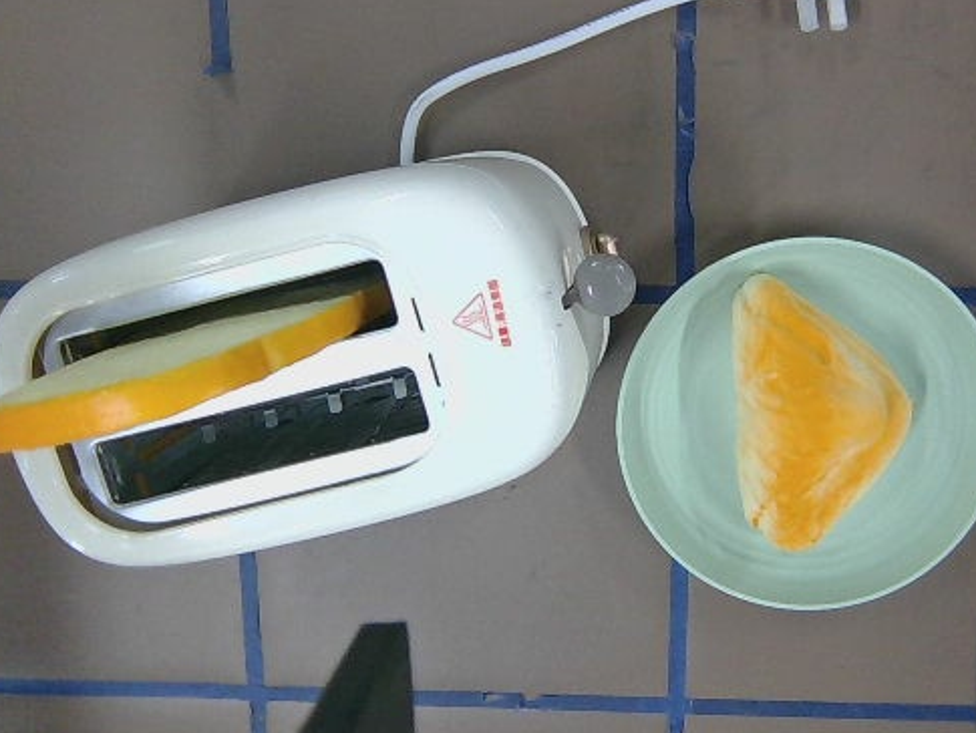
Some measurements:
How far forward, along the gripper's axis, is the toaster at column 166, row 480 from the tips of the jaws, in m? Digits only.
0.217

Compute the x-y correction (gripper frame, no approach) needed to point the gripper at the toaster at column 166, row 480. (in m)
left: 0.198; down: 0.041

